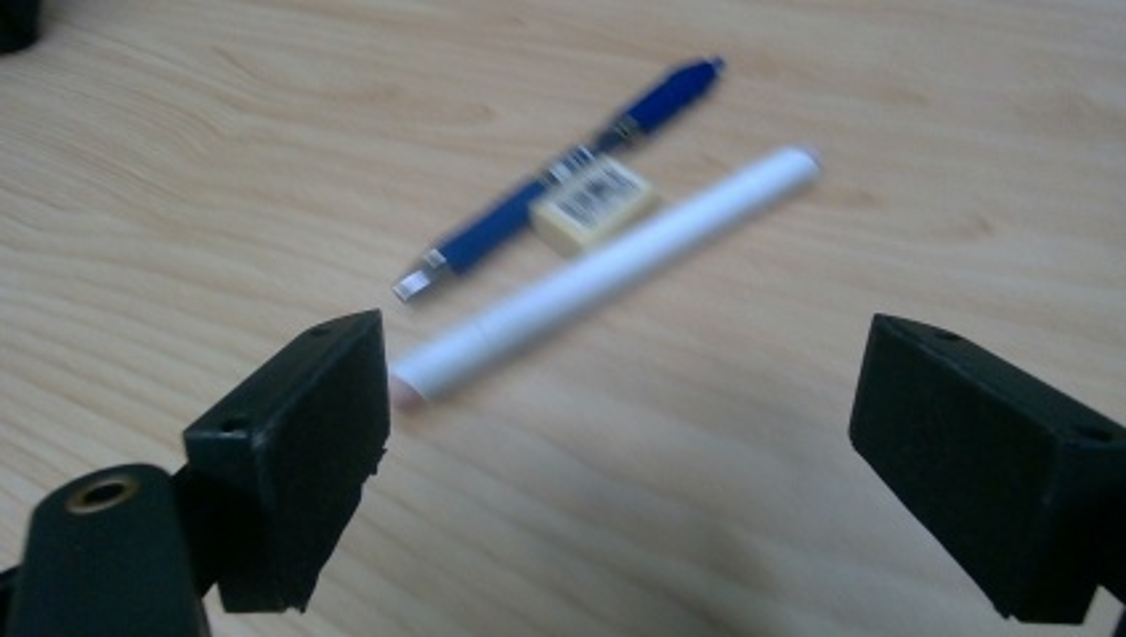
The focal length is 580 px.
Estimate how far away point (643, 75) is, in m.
0.222
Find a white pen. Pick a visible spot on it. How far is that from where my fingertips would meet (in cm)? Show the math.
Where the fingertips would meet: at (607, 351), depth ≈ 11.2 cm
White pen: at (572, 290), depth ≈ 15.5 cm
Ahead = object depth - fingertip depth = 15.5 - 11.2 = 4.3 cm
Right of the fingertips ≈ -0.6 cm
Down from the fingertips ≈ -1.4 cm
Straight-line distance = √(ahead² + right² + down²) = √(4.3² + (-0.6)² + (-1.4)²) = 4.6 cm
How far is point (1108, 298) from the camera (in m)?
0.153
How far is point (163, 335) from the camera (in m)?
0.163
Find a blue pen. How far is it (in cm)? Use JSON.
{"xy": [471, 242], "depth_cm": 16.6}
